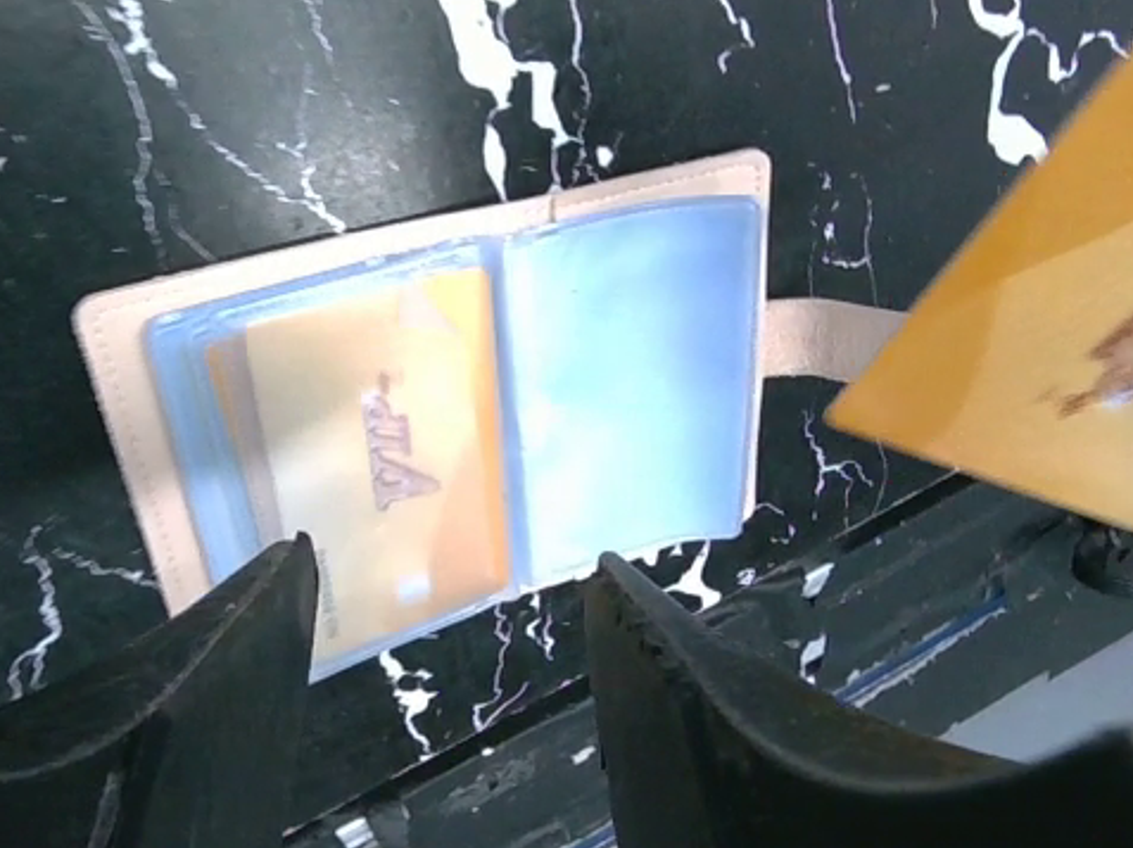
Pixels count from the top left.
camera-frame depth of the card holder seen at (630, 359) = 222mm.
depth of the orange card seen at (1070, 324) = 115mm.
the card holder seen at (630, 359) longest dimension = 150mm.
